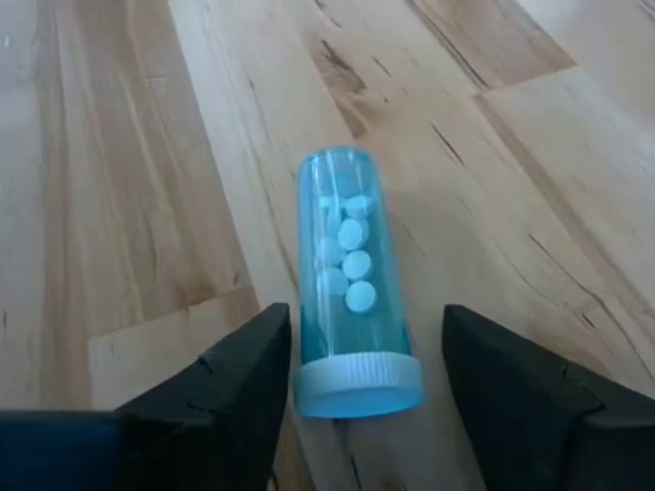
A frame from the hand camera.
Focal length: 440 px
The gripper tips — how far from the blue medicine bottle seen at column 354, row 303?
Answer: 19 millimeters
